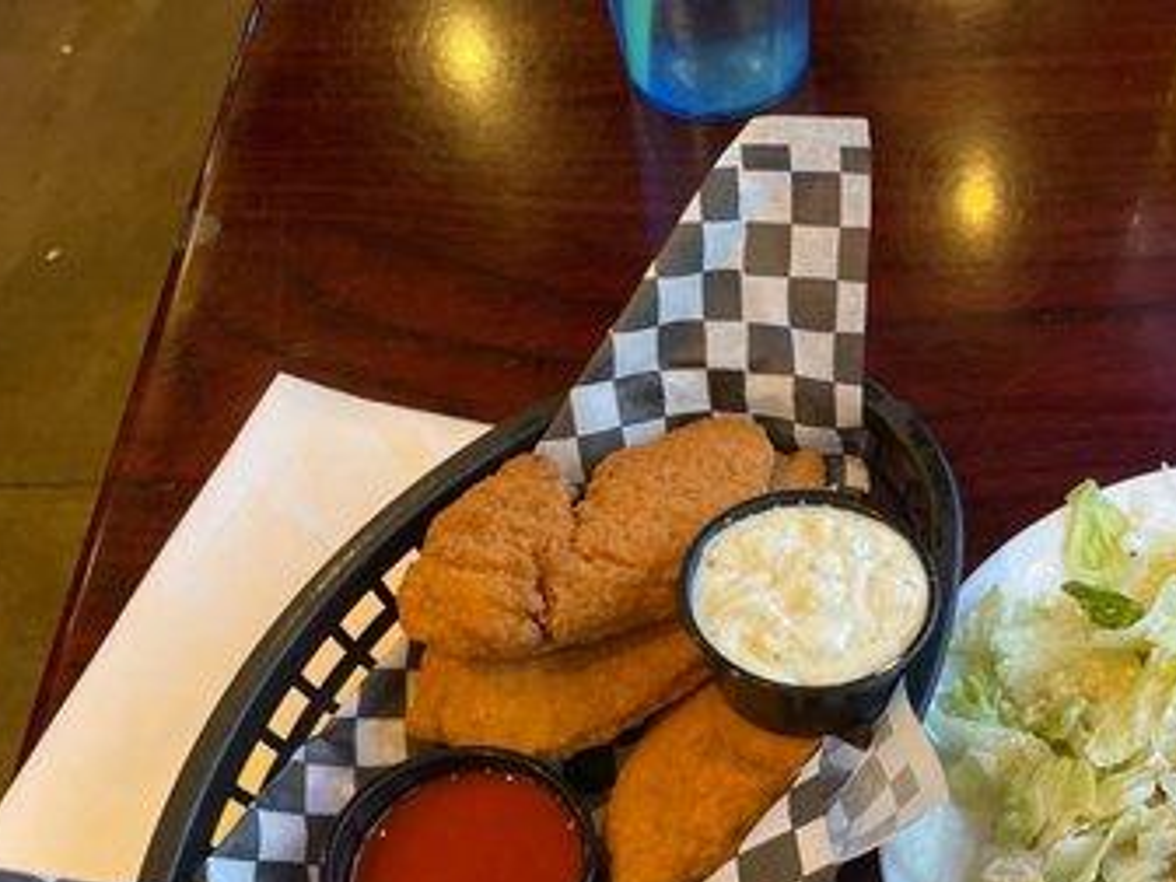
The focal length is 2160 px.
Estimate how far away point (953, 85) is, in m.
0.755
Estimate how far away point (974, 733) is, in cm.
56.5
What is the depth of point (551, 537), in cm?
56.5
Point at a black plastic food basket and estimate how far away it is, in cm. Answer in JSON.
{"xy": [358, 635], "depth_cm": 59.1}
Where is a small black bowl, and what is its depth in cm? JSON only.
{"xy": [397, 792], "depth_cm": 55.6}
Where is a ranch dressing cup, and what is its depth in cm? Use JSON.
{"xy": [806, 607], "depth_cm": 53.0}
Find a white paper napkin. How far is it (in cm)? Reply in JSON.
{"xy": [204, 621], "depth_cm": 61.4}
